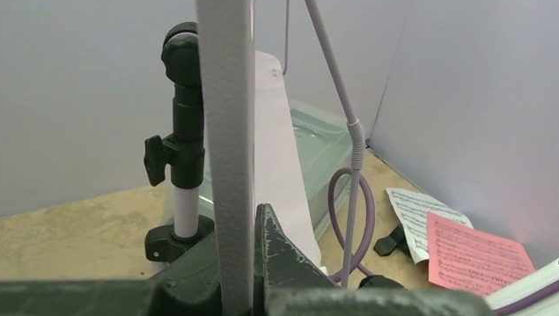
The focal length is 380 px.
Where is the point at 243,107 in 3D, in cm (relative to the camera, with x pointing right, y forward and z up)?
(-0.6, 5.8, 0.8)

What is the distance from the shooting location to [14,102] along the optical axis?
621mm

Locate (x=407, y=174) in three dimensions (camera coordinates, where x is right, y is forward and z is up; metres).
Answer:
(0.366, 1.098, -0.047)

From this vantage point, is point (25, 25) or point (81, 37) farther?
point (81, 37)

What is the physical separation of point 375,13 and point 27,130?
0.80 metres

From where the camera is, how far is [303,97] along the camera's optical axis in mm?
961

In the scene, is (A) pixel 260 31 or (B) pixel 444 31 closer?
(A) pixel 260 31

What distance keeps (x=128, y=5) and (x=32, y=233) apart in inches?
17.61

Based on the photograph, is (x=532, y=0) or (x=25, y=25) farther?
(x=532, y=0)

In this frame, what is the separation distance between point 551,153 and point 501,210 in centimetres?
17.6

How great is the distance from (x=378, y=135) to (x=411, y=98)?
6.83 inches

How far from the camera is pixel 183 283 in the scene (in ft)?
0.24

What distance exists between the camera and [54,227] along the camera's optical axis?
70.7 cm

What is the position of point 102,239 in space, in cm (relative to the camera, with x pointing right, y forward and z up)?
(-32.9, 70.2, -15.2)

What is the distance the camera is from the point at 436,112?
0.97 metres

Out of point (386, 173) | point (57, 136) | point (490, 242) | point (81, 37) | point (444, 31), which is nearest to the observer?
point (81, 37)

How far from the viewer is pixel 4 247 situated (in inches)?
25.73

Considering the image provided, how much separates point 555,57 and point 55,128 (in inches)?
37.38

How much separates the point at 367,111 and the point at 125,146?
68.6cm

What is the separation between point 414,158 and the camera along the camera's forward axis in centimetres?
106.7

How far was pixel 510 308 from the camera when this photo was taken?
338 mm

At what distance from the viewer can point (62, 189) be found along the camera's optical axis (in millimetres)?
748

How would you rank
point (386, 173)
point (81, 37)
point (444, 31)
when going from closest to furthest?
point (81, 37), point (444, 31), point (386, 173)
